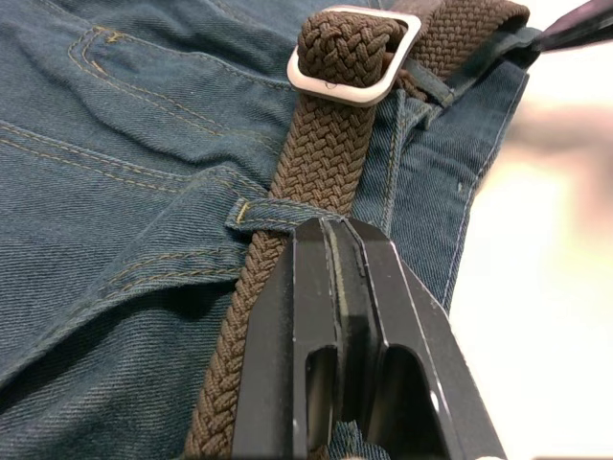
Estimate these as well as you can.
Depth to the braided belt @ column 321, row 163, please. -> 0.109 meters
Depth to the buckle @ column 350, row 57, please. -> 0.102 meters
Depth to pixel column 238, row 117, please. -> 0.135 meters
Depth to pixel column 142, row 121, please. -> 0.130 meters
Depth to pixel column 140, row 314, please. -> 0.085 meters
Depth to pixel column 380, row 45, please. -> 0.101 meters
